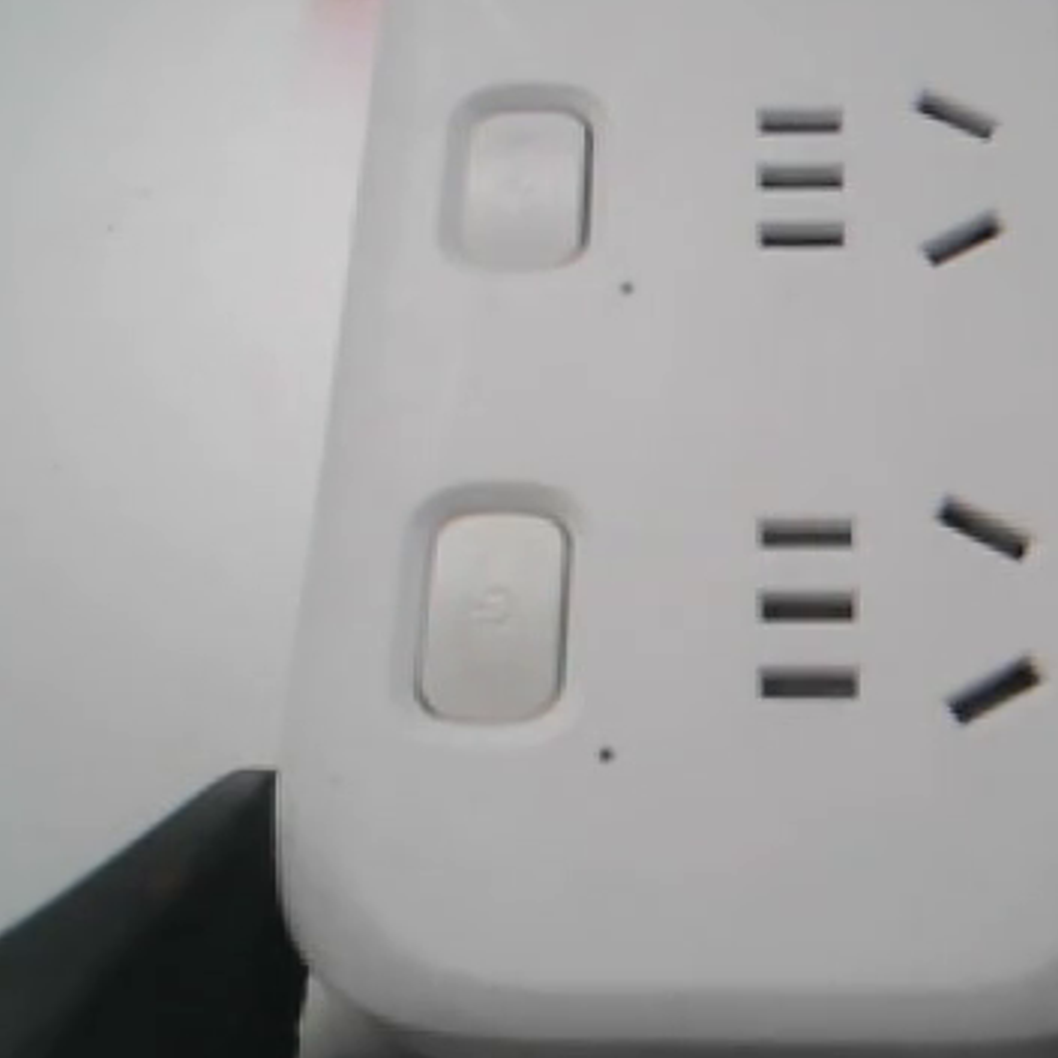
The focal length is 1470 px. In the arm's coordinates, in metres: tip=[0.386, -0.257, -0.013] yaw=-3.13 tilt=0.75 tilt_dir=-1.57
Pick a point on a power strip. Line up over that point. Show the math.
Power strip: at (741, 732)
Spot straight below the gripper: (746, 931)
Gap right in the picture ≈ -0.001 m
Gap up in the picture ≈ 0.011 m
Picture right, in the arm's axes = (cos(yaw), sin(yaw)) = (cos(-3.13), sin(-3.13)) = (-1.000, -0.012)
Picture up, in the arm's axes = (-sin(yaw), cos(yaw)) = (0.012, -1.000)
Move = gap right × picture right + gap up × picture up = -0.001 × (-1.000, -0.012) + 0.011 × (0.012, -1.000) = (0.001, -0.011) m
New position = tip + move = (0.386, -0.257) + (0.001, -0.011) = (0.387, -0.268) m
Distance to move = √(0.001² + (-0.011)²) = 0.011 m
Lined up before the move (within 0.02 m)? 0.011 < 0.02, so yes
